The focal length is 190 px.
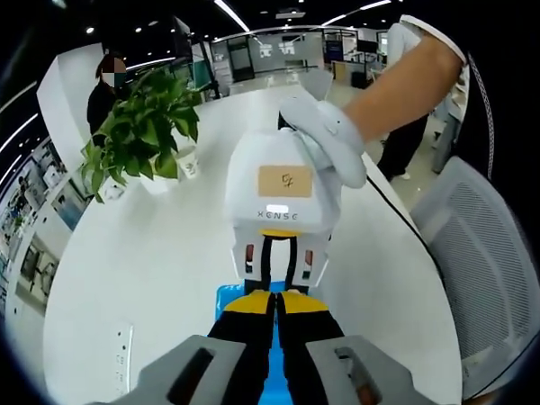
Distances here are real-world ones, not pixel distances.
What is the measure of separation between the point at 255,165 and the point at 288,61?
635.6cm

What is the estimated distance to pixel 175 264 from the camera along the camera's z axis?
1.094 ft

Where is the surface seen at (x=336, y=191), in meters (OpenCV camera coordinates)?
(0.039, -0.007, 0.109)

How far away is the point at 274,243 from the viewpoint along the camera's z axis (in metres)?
0.338

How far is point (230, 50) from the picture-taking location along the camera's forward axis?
14.216 feet

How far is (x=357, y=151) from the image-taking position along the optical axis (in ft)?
0.289

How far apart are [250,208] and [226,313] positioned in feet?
0.172

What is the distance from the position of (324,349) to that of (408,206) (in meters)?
1.627

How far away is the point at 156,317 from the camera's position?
0.828 ft

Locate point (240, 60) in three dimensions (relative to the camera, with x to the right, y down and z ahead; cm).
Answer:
(-92.3, -435.6, 461.2)

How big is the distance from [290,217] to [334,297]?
225 mm

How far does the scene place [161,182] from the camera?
0.497 metres

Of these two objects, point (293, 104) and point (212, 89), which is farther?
point (212, 89)

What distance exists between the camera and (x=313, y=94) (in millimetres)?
1036

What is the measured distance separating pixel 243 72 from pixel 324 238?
6330 mm

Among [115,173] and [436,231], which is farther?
[115,173]

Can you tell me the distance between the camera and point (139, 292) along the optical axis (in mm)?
289

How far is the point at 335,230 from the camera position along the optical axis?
1.096 feet

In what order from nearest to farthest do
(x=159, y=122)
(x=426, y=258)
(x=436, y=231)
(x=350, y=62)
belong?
(x=426, y=258)
(x=436, y=231)
(x=159, y=122)
(x=350, y=62)

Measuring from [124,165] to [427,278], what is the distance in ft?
2.133

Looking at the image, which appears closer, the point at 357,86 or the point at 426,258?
the point at 426,258

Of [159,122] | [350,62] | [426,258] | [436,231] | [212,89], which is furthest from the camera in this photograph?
[350,62]

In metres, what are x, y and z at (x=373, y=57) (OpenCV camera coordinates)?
(2.621, -3.758, 3.250)
